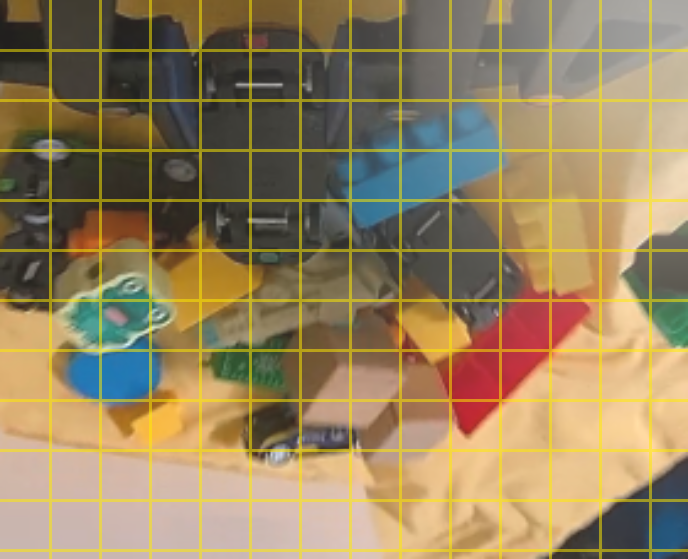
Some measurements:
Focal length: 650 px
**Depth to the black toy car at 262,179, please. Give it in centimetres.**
13.9

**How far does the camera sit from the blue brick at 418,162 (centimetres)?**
18.3

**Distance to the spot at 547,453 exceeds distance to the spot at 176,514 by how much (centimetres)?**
7.7

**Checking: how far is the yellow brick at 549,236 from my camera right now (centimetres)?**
21.5

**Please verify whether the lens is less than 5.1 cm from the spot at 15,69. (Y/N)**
N

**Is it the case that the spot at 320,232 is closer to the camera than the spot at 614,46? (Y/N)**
N

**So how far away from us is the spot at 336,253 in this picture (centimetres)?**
19.9

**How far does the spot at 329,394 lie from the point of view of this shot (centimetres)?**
21.0

